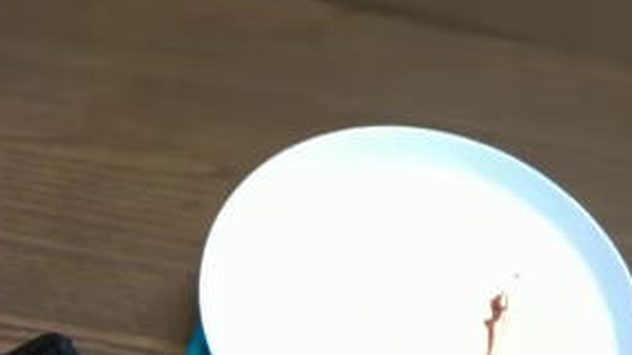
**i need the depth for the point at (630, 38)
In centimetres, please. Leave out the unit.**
57.7

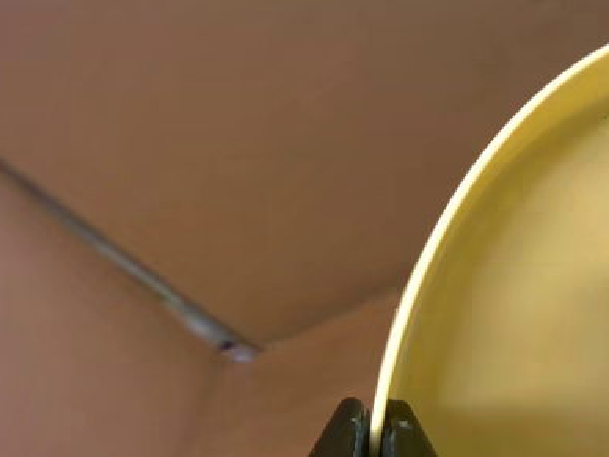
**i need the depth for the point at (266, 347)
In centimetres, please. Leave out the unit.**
95.5

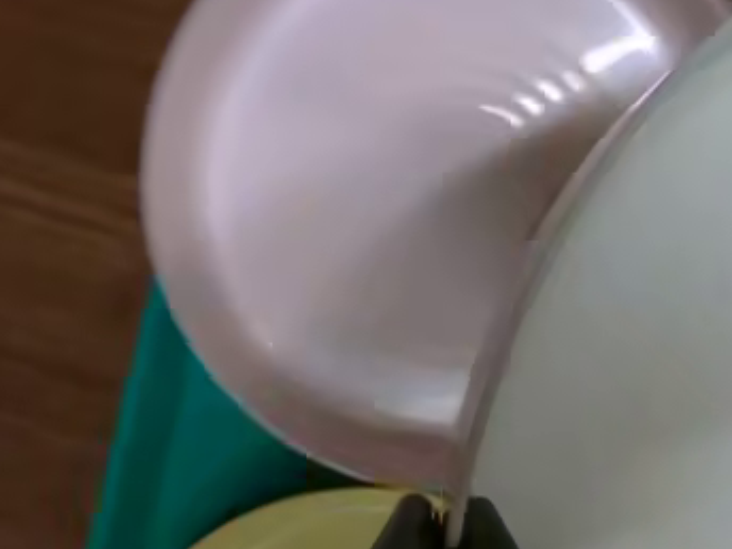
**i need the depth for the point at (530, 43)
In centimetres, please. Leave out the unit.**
20.9

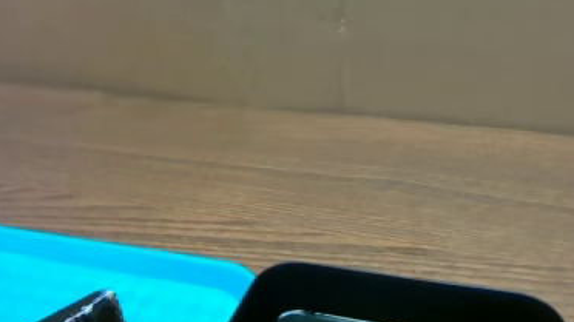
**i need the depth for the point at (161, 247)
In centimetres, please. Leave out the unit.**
43.6

